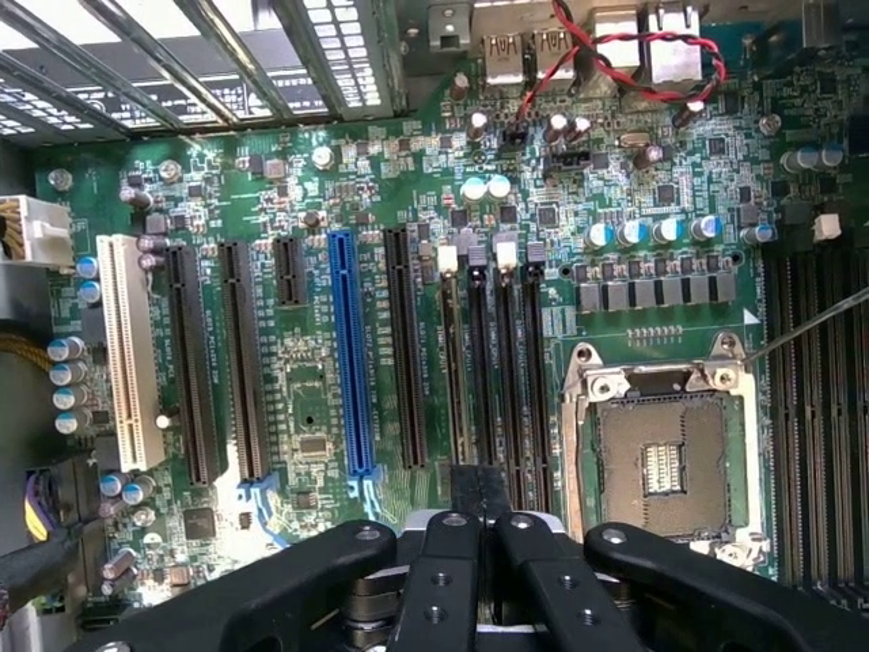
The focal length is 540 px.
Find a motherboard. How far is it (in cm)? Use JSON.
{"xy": [321, 315], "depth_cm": 20.8}
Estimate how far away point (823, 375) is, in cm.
20.8
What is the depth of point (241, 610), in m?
0.078
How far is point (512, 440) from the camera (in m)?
0.207
